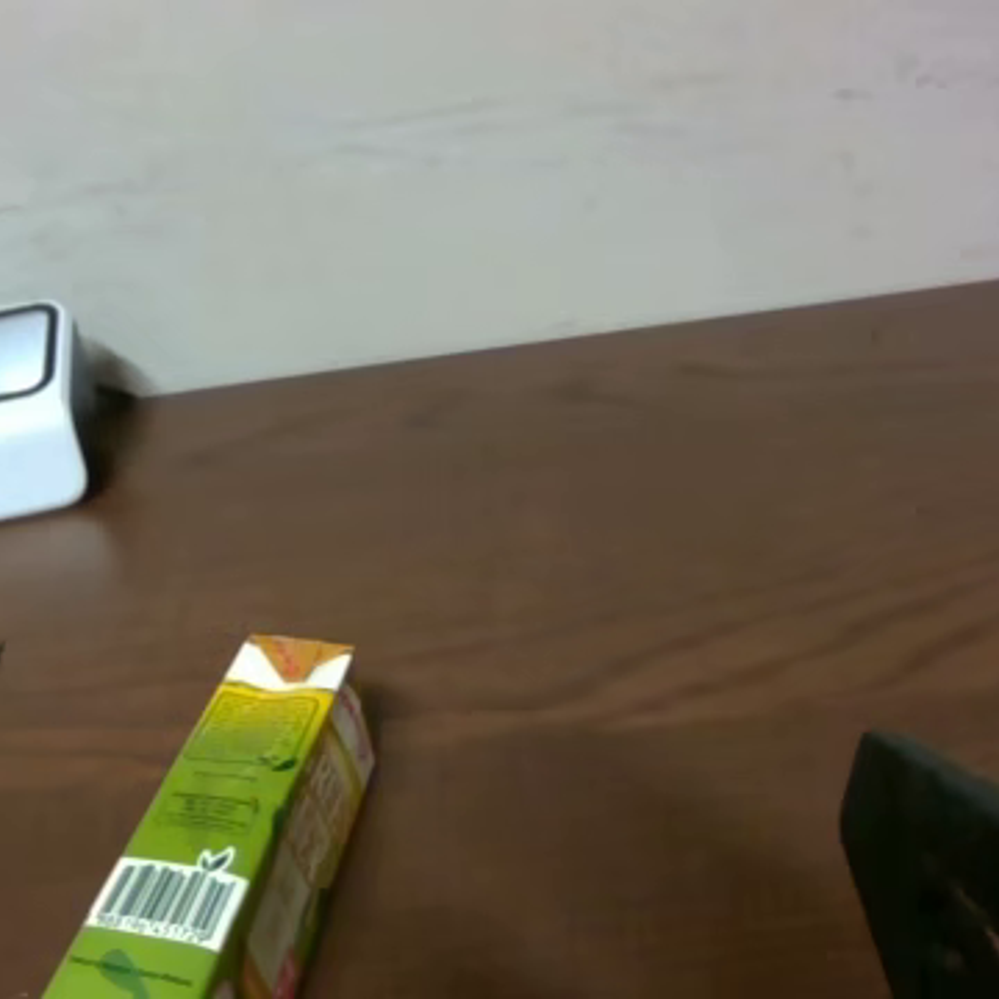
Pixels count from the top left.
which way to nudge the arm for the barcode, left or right Left.
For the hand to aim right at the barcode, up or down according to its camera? Down.
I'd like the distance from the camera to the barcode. 21.8 centimetres.
